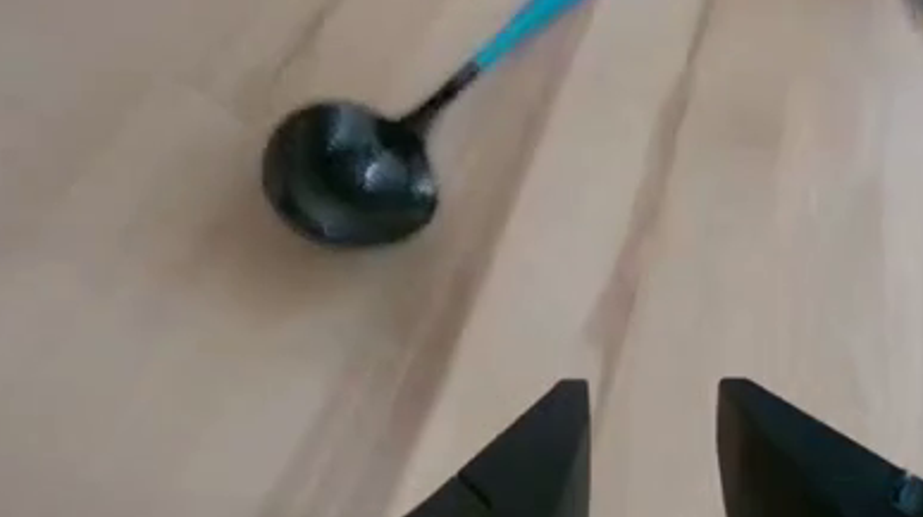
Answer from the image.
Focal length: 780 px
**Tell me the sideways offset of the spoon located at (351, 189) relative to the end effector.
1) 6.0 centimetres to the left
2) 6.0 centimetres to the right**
1) 6.0 centimetres to the left

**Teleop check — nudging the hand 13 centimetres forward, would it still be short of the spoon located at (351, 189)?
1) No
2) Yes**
1) No

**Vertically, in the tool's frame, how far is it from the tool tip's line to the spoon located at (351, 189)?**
1.3 centimetres up

